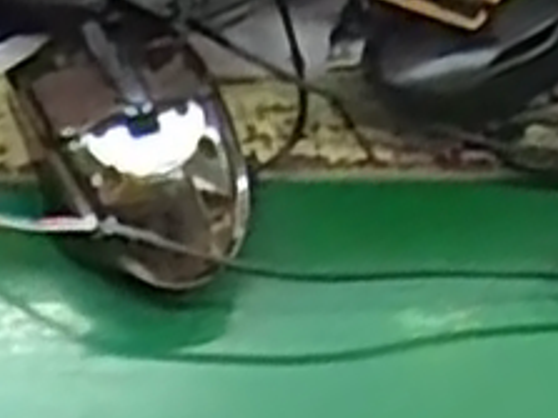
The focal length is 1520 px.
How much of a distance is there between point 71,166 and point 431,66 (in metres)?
0.128

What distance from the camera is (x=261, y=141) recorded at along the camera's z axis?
53.3cm

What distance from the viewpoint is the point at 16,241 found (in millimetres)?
480

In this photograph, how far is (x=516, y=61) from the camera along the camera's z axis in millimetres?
520

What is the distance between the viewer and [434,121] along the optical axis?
0.536 metres

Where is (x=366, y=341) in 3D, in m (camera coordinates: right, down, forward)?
(0.027, 0.042, 0.484)

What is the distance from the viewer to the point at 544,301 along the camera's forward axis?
1.650 ft

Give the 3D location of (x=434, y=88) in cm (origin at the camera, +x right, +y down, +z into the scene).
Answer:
(5.0, -3.9, 51.7)

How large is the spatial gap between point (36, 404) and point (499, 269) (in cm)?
16.8

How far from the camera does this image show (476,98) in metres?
0.527

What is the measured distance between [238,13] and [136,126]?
0.406ft

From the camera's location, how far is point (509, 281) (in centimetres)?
51.1

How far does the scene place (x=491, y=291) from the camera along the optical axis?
0.507 meters

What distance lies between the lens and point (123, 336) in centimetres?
47.2

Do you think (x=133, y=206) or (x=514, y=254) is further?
(x=514, y=254)

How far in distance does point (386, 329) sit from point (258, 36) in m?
0.136

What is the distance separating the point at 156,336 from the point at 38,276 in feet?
0.139

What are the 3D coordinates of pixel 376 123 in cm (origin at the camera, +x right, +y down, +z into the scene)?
(3.4, -3.0, 54.4)

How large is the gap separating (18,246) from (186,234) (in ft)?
0.192
